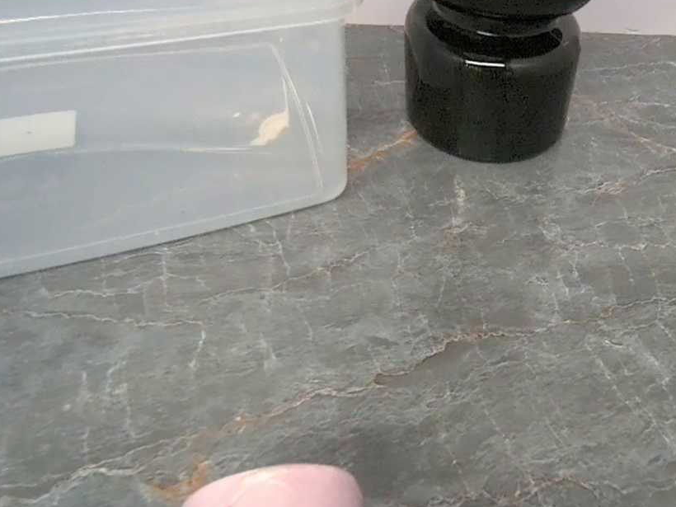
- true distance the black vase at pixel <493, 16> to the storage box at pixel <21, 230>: 20.2 centimeters.
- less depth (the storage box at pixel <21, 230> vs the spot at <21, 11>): The spot at <21, 11>.
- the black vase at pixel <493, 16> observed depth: 24.4 centimeters.
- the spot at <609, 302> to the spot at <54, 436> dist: 20.9 centimeters.
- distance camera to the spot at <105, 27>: 19.7 centimeters.
